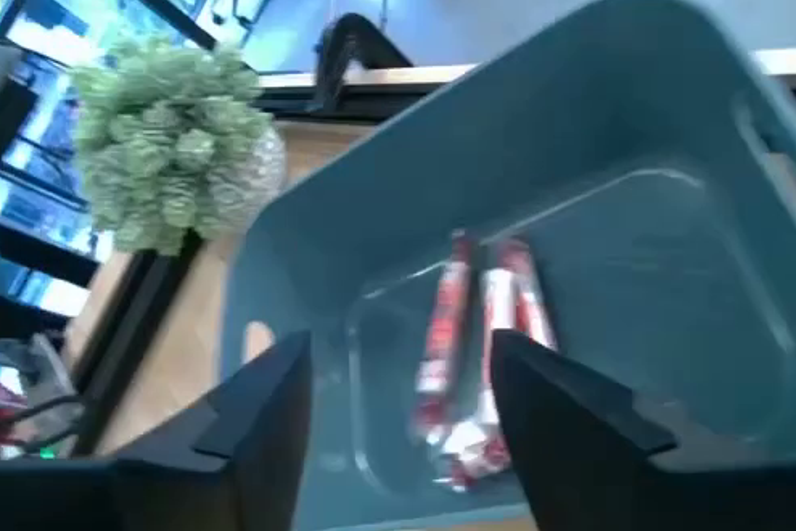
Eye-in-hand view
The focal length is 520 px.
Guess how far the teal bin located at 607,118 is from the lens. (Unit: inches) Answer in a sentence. The camera is separated from the teal bin located at 607,118 by 7.9 inches.
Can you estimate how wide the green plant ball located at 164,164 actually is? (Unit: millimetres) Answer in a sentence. The width of the green plant ball located at 164,164 is 118 millimetres.
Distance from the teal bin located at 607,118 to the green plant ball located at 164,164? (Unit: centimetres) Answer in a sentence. The green plant ball located at 164,164 and the teal bin located at 607,118 sit about 22.9 centimetres from each other.
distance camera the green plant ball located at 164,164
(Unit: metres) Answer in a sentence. Looking through the camera, the green plant ball located at 164,164 is about 0.298 metres away.
